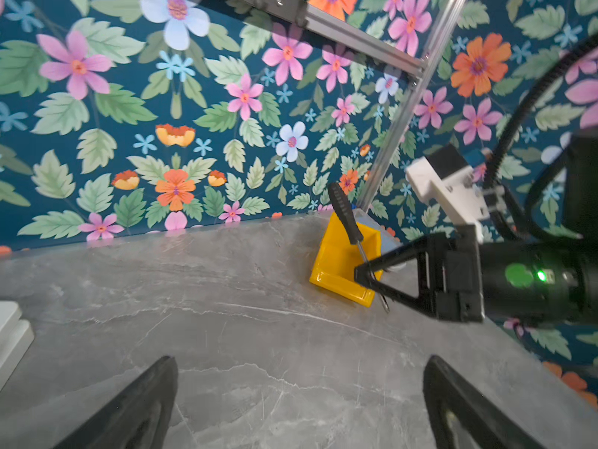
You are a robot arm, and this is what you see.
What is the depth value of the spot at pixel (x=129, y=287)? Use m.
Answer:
That's 0.386 metres.
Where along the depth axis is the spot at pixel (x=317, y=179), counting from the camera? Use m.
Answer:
It's roughly 0.691 metres from the lens.
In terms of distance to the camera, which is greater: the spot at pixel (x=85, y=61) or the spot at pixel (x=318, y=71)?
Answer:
My answer is the spot at pixel (x=318, y=71).
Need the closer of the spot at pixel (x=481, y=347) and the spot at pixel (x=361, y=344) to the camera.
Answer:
The spot at pixel (x=361, y=344) sits closer.
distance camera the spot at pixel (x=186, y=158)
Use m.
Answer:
0.474 metres.
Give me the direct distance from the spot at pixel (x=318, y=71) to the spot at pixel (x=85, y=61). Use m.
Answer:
It comes to 0.387 metres.
